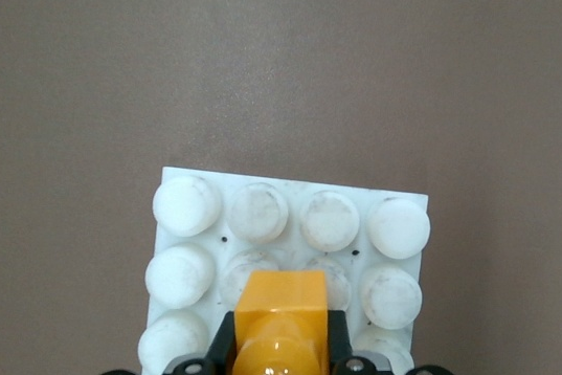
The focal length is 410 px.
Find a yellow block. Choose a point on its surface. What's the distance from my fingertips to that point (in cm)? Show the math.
Where the fingertips would meet: pixel (285, 334), depth ≈ 16.4 cm
Yellow block: pixel (281, 367), depth ≈ 11.9 cm
Forward = object depth - fingertip depth = 11.9 - 16.4 = -4.5 cm
Right of the fingertips ≈ 0.2 cm
Down from the fingertips ≈ -0.7 cm
Total distance = √(forward² + right² + down²) = √((-4.5)² + 0.2² + (-0.7)²) = 4.6 cm
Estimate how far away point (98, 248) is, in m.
0.198
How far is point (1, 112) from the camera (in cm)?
19.5
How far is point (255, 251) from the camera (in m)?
0.184
